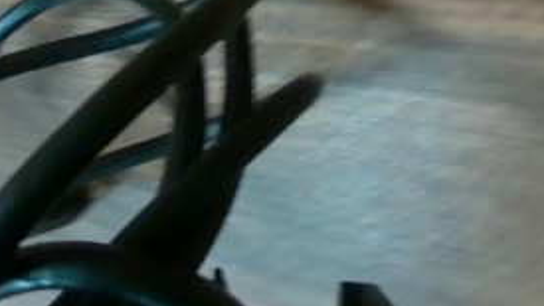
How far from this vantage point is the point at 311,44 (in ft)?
0.449

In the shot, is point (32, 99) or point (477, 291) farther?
point (32, 99)

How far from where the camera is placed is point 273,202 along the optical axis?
0.168 meters

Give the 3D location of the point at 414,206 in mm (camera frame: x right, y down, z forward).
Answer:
(32, 12, 145)

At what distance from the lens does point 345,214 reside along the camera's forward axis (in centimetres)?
15.7

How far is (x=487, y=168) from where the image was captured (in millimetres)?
130

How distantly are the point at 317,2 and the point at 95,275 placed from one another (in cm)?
7.5

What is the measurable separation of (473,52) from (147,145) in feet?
0.313

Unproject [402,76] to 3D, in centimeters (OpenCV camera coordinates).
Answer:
(2.7, -1.6, 12.9)

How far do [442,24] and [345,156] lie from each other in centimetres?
4.1

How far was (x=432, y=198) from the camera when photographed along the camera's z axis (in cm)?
14.2

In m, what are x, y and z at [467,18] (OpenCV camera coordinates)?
(0.036, -0.025, 0.116)

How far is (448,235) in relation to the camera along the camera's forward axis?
0.145m

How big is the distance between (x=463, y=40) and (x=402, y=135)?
27 mm

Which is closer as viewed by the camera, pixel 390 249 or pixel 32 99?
pixel 390 249

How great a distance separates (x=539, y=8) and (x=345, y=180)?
61mm

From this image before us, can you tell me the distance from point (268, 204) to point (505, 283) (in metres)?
0.061

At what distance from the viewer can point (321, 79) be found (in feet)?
0.459

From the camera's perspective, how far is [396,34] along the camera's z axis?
0.411ft

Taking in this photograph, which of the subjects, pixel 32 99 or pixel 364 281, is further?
pixel 32 99

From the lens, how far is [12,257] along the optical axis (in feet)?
0.252
